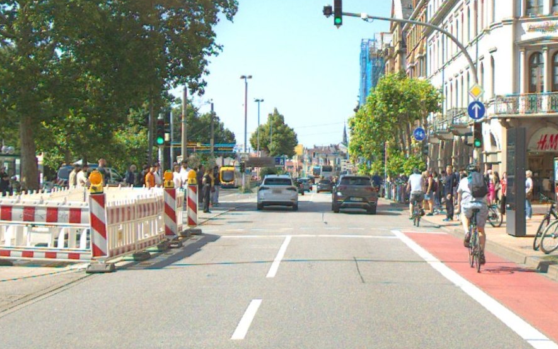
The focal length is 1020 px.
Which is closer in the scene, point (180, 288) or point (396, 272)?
point (180, 288)

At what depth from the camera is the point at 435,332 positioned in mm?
9980

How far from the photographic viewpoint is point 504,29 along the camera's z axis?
5263 cm

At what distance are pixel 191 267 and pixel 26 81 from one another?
31446 mm

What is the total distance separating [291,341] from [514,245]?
13194 millimetres

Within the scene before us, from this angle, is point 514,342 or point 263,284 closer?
point 514,342

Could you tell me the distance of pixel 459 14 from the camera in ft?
217

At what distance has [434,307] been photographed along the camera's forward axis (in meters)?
11.7

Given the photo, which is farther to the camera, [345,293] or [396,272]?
[396,272]

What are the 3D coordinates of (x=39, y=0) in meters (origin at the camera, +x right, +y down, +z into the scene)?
(-11.22, -7.76, 48.62)

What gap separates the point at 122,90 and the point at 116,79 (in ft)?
2.03

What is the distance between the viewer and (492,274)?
16140 mm

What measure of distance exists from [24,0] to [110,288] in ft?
127

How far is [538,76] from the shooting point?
5222 cm

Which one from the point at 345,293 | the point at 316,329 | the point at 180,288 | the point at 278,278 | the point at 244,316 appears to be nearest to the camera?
the point at 316,329

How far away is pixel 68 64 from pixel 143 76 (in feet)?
12.1

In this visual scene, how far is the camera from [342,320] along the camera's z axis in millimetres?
10768

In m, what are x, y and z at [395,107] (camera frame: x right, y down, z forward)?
(7.33, -4.02, 64.04)

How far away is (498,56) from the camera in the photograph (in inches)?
2109

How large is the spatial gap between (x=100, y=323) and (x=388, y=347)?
135 inches

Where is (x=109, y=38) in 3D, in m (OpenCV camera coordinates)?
(-7.52, -5.79, 45.95)

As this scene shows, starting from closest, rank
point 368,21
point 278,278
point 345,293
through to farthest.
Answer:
point 345,293 < point 278,278 < point 368,21

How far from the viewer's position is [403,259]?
61.4 ft
